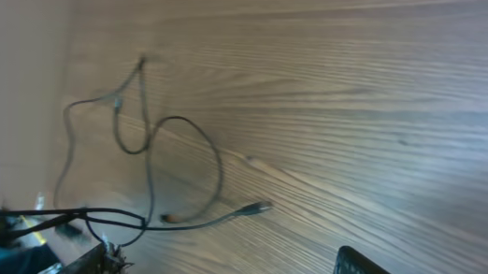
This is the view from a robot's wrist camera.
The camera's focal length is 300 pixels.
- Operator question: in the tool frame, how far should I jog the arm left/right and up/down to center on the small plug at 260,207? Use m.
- 0.038 m to the right and 0.180 m down.
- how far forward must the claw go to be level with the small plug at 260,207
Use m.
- ~0.282 m.
